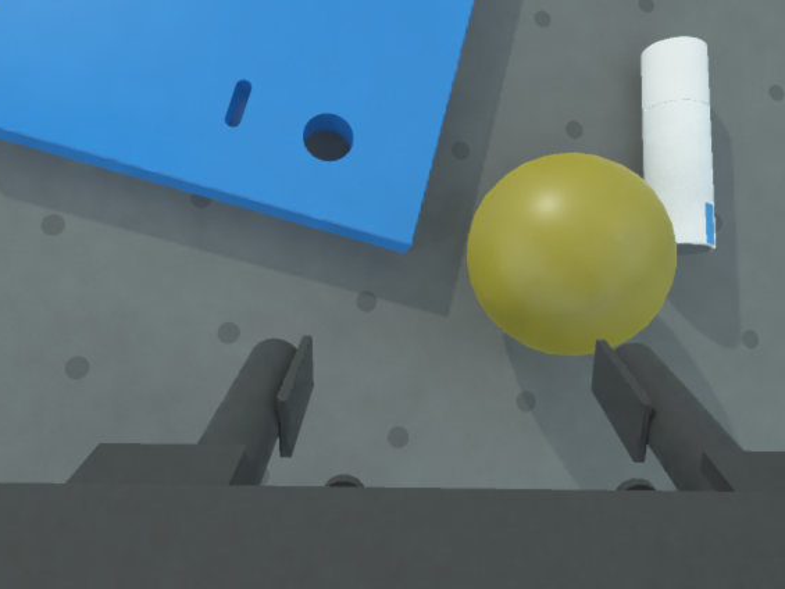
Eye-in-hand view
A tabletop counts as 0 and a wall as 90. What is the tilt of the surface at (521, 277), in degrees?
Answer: 50
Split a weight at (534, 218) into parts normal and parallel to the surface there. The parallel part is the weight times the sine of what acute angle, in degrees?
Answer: 40
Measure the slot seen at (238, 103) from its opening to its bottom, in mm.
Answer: 8
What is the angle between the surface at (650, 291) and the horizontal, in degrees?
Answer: 38
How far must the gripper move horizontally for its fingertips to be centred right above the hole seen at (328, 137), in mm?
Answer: 71
